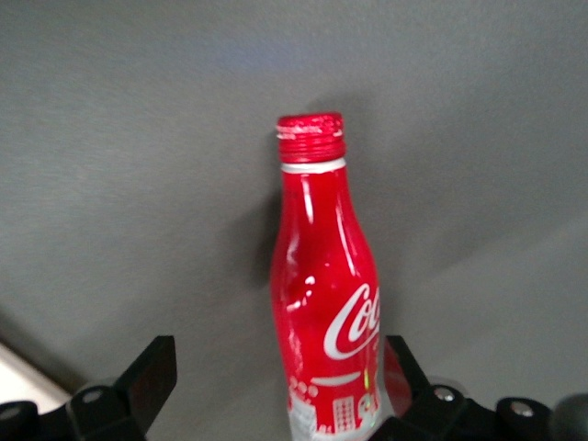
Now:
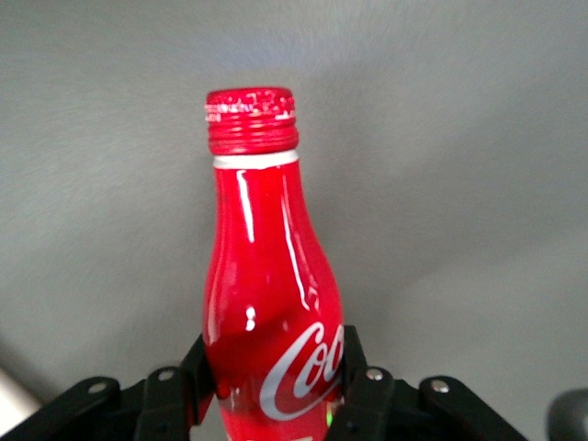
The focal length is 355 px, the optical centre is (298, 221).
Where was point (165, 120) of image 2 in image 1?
[192, 123]
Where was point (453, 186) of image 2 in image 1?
[495, 171]
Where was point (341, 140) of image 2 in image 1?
[375, 130]
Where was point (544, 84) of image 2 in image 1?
out of view
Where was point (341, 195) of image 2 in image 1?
[377, 187]
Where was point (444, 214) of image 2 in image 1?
[486, 200]
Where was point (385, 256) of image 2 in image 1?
[425, 247]
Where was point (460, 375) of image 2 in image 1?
[505, 361]
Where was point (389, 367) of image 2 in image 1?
[431, 358]
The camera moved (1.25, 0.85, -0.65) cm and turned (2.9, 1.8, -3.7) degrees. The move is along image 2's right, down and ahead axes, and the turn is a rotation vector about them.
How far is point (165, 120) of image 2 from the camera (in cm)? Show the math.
Same point in image 1: (192, 123)
Lens distortion: small
Without the rotation = (192, 123) rotated by (-2.9, -1.8, 3.7) degrees = (187, 134)
Shift in x = 187 - 165 = 22 px
Pixels from centre = 187 - 298 = -111 px
Depth = (focal length · move right - pixels from centre · move ahead) / shift = (355 · 1.25 - (-111) · (-0.65)) / 22 = (443.75 - 72.15) / 22 = 371.6 / 22 = 16.9 cm
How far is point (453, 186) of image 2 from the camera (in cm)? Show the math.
Same point in image 1: (495, 171)
Lens distortion: small
Without the rotation = (495, 171) rotated by (-2.9, -1.8, 3.7) degrees = (482, 202)
Shift in x = 482 - 453 = 29 px
Pixels from centre = 482 - 298 = 184 px
Depth = (focal length · move right - pixels from centre · move ahead) / shift = (355 · 1.25 - 184 · (-0.65)) / 29 = (443.75 - (-119.6)) / 29 = 563.35 / 29 = 19.4 cm
